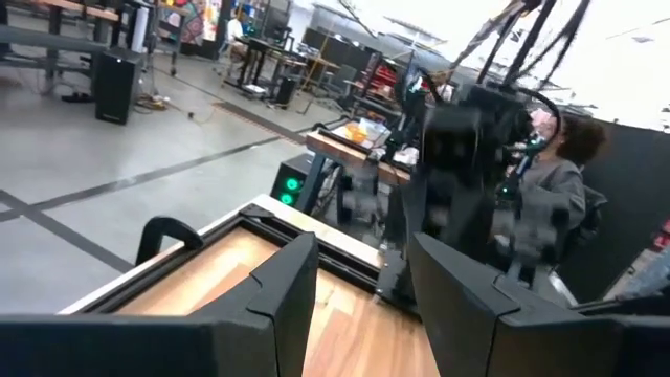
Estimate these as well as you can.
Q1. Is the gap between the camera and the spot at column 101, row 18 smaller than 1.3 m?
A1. no

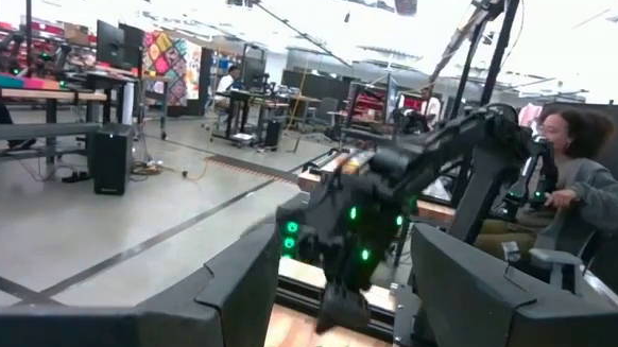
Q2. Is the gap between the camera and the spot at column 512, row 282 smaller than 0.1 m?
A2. yes

